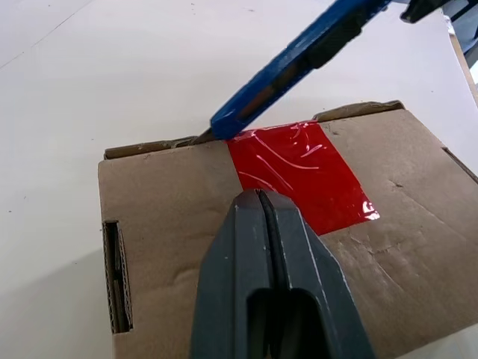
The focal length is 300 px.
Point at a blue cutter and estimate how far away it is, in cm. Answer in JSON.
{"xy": [340, 22], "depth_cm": 9.0}
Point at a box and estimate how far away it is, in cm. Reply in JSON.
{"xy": [408, 263], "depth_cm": 9.9}
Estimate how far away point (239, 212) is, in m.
0.075
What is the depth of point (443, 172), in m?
0.124
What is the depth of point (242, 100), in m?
0.102
